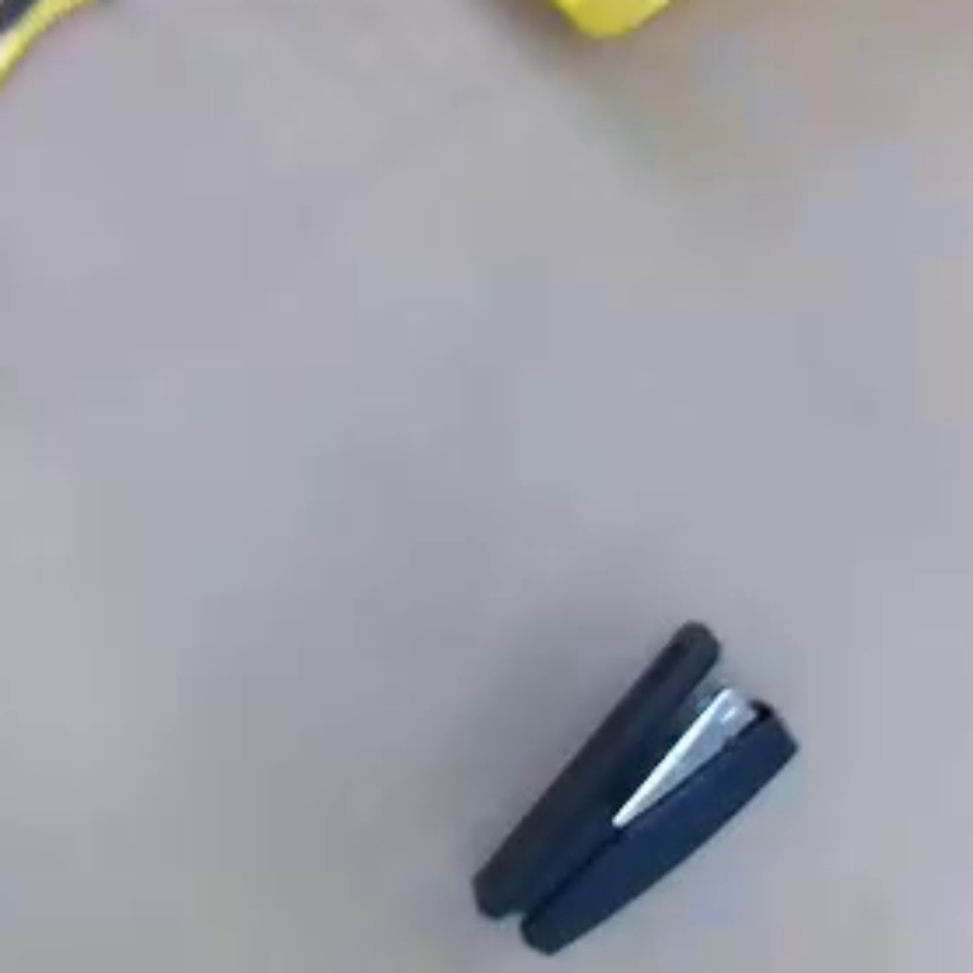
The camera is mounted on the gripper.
which way should the black hinged stapler near (684, 750) move sideways to be horizontally centered in the image? one word please.
left
Is the black hinged stapler near (684, 750) too wide to go between the gripper's fingers at their full opening of 100 millimetres?
no
